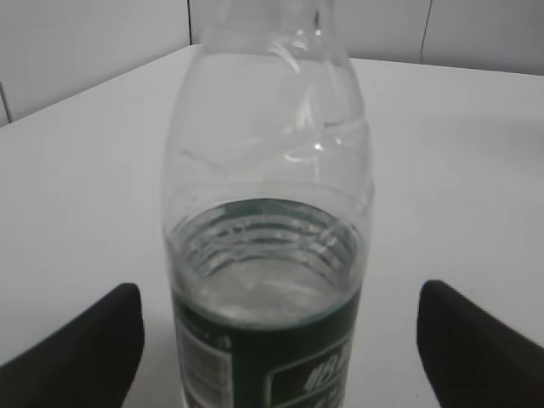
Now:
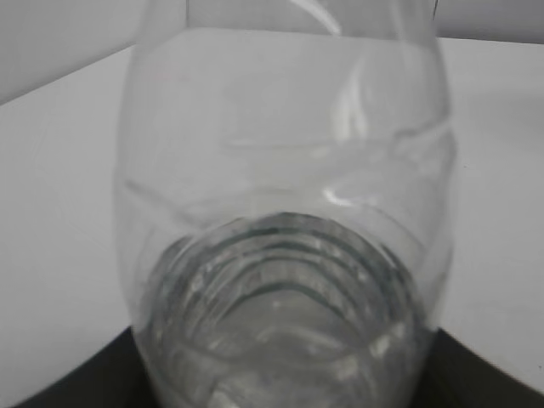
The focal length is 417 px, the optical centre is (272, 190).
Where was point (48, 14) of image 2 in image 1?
[69, 36]
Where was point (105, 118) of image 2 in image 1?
[120, 130]
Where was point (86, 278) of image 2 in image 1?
[109, 257]
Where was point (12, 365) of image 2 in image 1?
[52, 319]
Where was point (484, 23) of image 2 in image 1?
[464, 52]
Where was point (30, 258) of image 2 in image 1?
[61, 241]
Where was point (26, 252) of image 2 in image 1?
[58, 237]
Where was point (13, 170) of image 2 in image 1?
[41, 171]
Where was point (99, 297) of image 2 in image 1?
[121, 271]
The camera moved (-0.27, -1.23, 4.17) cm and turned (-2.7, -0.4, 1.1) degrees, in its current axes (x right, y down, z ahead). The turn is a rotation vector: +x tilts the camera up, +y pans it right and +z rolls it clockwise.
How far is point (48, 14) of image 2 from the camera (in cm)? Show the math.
In image 1: (69, 36)
Lens distortion: small
Corrected for the turn = (69, 36) rotated by (2.7, 0.4, -1.1) degrees = (66, 18)
Shift in x = 66 − 48 = 18 px
Pixels from centre = 66 − 272 = -206 px
Depth = (focal length × move right − pixels from centre × move ahead) ÷ shift = (417 × (-0.27) − (-206) × 4.17) ÷ 18 = (-112.59 − (-859.02)) ÷ 18 = 746.43 ÷ 18 = 41.5 cm
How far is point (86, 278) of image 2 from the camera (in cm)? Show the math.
In image 1: (109, 257)
Lens distortion: small
Corrected for the turn = (109, 257) rotated by (2.7, 0.4, -1.1) degrees = (115, 240)
Shift in y = 240 − 278 = -38 px
Pixels from centre = 240 − 190 = 50 px
Depth = (focal length × move down − pixels from centre × move ahead) ÷ shift = (417 × (-1.23) − 50 × 4.17) ÷ (-38) = (-512.91 − 208.5) ÷ (-38) = -721.41 ÷ (-38) = 19.0 cm
